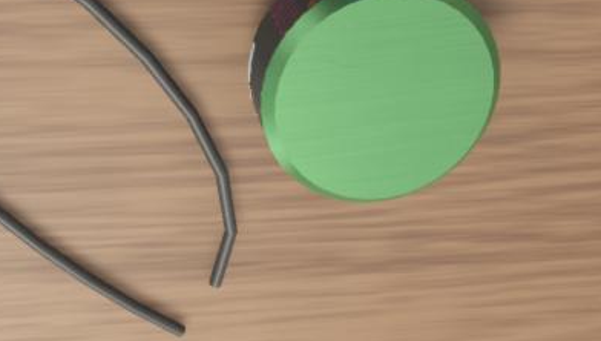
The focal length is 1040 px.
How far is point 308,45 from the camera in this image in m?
0.340

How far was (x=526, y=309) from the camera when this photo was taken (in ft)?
1.522

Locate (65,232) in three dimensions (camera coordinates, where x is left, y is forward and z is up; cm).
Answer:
(9.0, 39.6, -2.4)

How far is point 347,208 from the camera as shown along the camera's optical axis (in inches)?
16.43

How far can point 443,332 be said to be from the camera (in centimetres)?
46.1

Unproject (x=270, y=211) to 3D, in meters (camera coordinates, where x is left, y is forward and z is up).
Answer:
(0.012, 0.411, -0.016)

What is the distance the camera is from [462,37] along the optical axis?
35.1cm

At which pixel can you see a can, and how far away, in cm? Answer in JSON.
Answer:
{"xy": [373, 77], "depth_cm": 35.1}

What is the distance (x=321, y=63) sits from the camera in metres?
0.344

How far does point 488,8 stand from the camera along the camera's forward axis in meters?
0.387

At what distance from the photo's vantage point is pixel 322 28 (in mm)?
338
